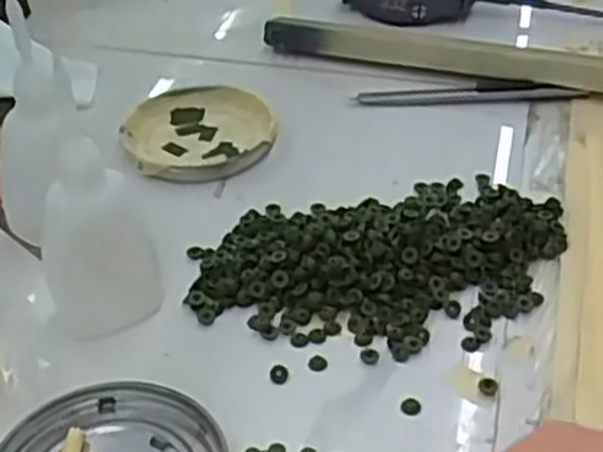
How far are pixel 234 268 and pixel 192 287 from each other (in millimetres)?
20

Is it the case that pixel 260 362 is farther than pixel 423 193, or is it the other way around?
pixel 423 193

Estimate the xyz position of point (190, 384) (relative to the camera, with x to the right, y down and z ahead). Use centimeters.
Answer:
(-4.2, 6.0, 33.3)

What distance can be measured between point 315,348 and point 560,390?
94 mm

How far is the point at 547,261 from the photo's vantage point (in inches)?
14.90

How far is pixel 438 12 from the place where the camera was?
0.56 meters

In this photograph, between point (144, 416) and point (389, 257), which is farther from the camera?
point (389, 257)

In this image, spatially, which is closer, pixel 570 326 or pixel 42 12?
pixel 570 326

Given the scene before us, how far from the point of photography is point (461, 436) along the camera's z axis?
31.2cm

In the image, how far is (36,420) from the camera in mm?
314

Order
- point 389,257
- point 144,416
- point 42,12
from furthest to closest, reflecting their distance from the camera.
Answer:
1. point 42,12
2. point 389,257
3. point 144,416

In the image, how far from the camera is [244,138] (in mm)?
464

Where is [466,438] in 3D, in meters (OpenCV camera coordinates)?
(0.058, 0.075, 0.312)

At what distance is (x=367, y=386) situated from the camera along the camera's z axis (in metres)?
0.33

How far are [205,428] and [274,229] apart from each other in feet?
0.37

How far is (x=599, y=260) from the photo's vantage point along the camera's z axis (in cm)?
37.1

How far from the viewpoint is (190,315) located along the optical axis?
362mm

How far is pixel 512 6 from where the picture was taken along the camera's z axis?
1.869 feet

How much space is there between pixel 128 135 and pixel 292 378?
0.615 ft

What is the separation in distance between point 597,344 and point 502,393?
0.140 ft

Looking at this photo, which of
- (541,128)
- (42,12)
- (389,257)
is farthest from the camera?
(42,12)

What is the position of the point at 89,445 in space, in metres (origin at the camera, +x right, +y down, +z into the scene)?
(-0.075, 0.078, 0.312)

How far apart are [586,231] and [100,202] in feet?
0.69
